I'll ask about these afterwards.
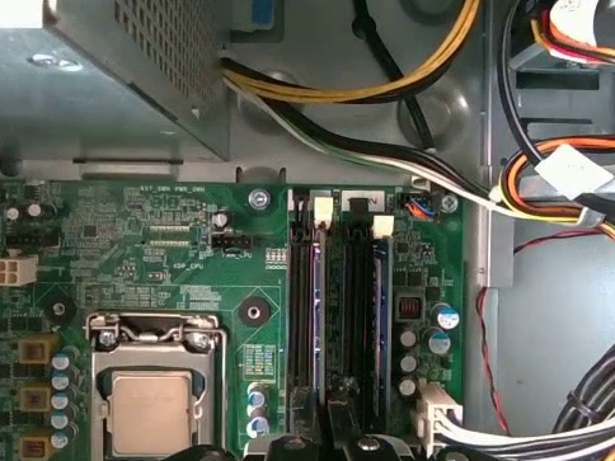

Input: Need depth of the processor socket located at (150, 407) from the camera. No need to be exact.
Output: Estimated at 7 inches.
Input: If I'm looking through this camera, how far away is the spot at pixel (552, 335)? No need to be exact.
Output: Depth: 8 inches.
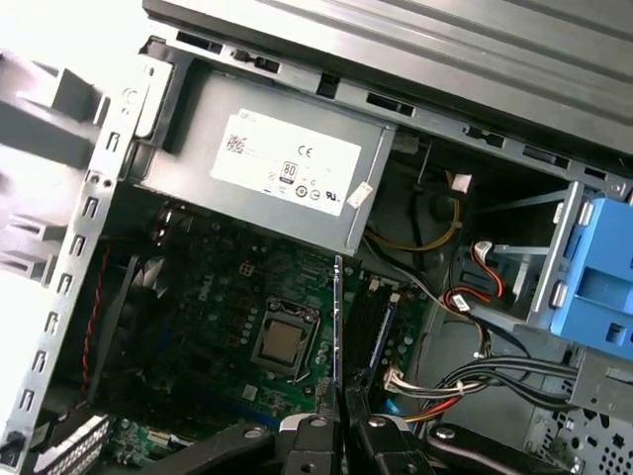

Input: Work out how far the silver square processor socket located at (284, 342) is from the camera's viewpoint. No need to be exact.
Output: I'd estimate 14 inches.
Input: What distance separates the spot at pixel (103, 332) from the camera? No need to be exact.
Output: Approximately 9 inches.
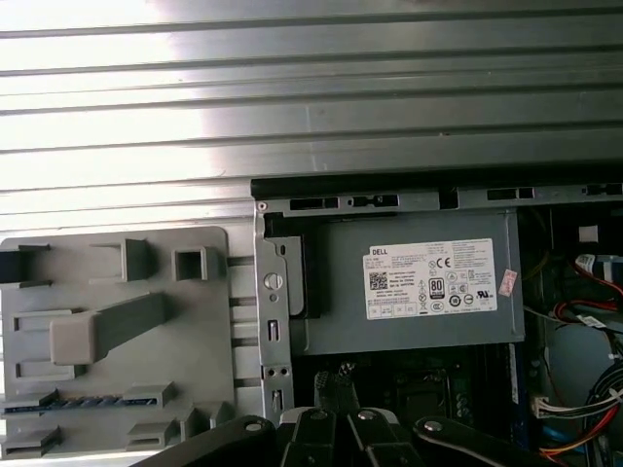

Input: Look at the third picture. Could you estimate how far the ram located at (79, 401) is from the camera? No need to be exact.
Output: Roughly 14 inches from the viewpoint.
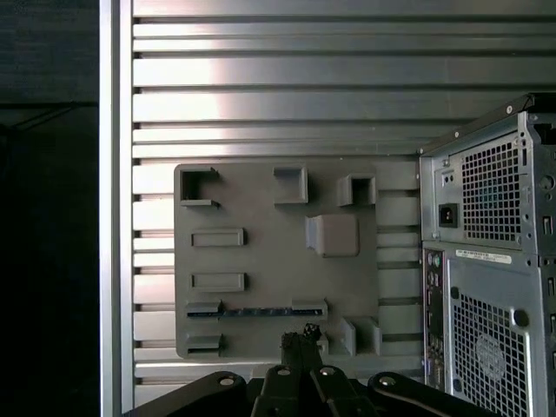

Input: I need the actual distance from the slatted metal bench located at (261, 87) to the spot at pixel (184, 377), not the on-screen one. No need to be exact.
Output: Estimated: 13 inches.
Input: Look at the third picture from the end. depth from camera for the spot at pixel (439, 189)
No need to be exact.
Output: It's 9 inches away.
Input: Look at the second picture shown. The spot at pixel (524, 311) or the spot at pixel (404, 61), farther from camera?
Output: It would be the spot at pixel (524, 311).
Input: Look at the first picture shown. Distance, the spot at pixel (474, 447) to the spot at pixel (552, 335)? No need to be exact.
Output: It comes to 3 inches.
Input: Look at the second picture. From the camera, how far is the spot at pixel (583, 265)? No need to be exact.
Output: Roughly 8 inches from the viewpoint.
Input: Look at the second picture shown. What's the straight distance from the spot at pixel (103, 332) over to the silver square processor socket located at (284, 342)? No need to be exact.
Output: I'd say 7 inches.
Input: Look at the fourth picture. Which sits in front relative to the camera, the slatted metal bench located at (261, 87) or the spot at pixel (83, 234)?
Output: The slatted metal bench located at (261, 87).
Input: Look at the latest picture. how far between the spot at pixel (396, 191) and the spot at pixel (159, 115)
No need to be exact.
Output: About 11 inches.
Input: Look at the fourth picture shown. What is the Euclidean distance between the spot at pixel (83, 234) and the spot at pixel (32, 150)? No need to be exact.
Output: Roughly 14 inches.
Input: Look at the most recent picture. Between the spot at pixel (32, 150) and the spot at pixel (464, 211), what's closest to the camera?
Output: That's the spot at pixel (464, 211).
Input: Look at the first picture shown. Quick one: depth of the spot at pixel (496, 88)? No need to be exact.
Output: Depth: 8 inches.
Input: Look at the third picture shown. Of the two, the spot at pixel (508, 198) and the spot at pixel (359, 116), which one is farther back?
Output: The spot at pixel (359, 116), I'd say.
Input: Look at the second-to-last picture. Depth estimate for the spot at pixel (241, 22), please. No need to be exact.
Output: Roughly 15 inches.
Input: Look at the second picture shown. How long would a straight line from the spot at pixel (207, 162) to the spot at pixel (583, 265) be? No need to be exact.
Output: roughly 9 inches
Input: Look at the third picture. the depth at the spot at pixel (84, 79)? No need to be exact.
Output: Roughly 15 inches from the viewpoint.
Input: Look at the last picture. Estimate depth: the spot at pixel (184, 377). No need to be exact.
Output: About 15 inches.
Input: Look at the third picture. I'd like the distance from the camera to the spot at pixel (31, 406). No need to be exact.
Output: Roughly 14 inches from the viewpoint.
